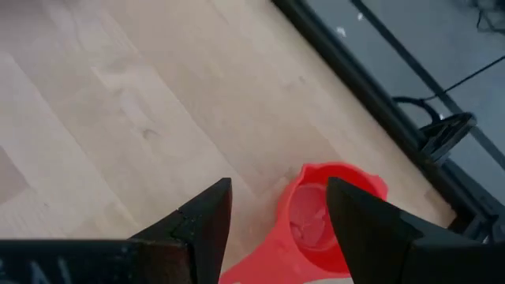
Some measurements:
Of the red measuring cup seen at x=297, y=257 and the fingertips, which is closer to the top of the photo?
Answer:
the fingertips
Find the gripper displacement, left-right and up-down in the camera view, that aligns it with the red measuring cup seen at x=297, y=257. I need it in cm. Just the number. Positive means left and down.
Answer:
[-1.9, 8.0]
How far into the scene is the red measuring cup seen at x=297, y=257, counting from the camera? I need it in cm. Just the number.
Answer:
17.7
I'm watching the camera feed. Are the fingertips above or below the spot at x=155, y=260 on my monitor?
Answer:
above
